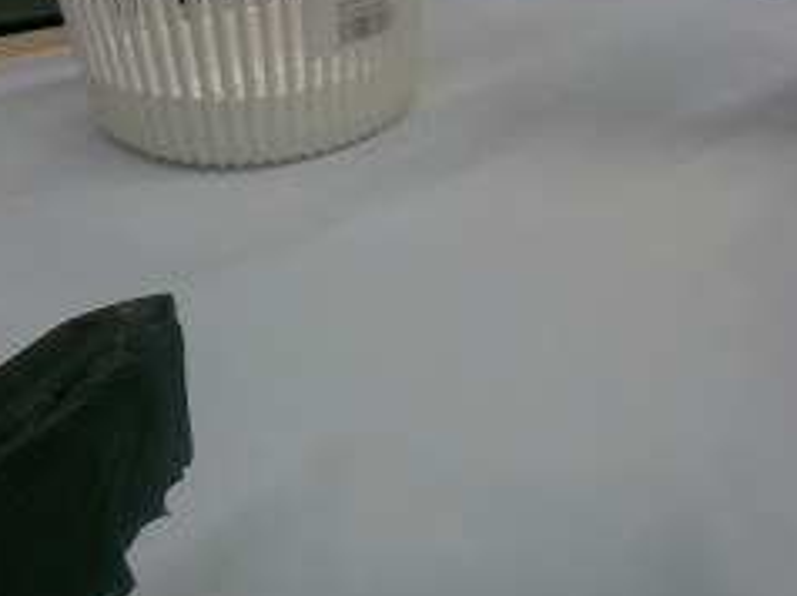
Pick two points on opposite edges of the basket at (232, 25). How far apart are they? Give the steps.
Physical size: about 13.7 cm
Edges: (71, 31), (420, 31)
Size in pixels = 420 - 71 = 349 px
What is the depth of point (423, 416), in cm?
19.6
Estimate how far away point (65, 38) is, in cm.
43.2
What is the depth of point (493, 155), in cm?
32.3
